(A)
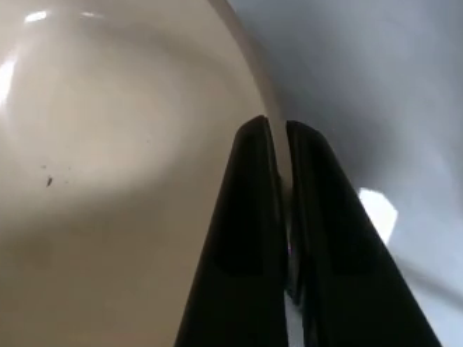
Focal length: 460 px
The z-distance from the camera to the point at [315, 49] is 557 mm.
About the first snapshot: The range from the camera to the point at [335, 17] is 537 mm.
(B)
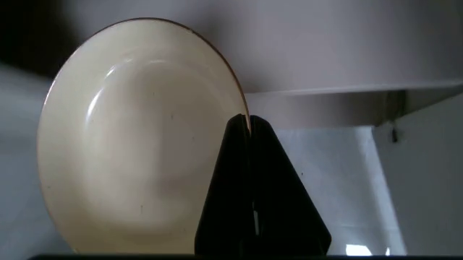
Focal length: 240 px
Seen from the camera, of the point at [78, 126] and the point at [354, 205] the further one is the point at [354, 205].
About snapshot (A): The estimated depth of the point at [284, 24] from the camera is 550 mm.
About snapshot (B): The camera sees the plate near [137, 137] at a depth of 163 mm.
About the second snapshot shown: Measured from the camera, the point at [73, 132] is 165 mm away.
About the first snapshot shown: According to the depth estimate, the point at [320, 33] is 548 mm from the camera.
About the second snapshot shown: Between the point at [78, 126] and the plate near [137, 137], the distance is 44 mm.
